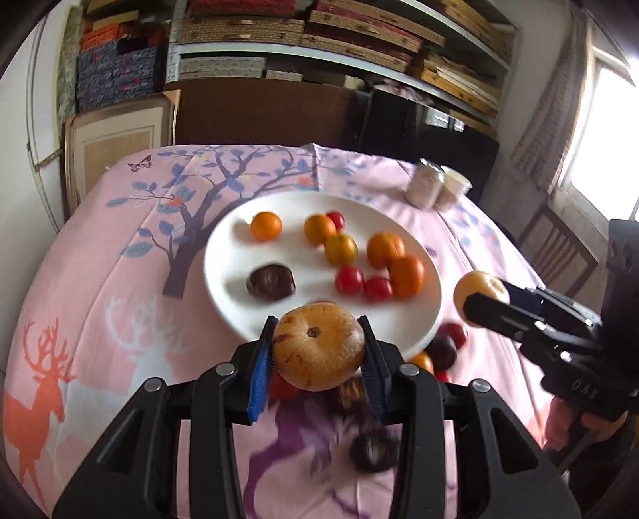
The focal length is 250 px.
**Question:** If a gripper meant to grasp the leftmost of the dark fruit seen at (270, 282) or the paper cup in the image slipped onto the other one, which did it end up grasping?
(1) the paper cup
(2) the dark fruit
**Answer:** 1

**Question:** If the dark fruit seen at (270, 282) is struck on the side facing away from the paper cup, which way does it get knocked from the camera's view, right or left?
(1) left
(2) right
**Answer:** 2

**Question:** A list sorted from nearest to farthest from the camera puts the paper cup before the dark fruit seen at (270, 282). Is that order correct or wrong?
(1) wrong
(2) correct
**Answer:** 1

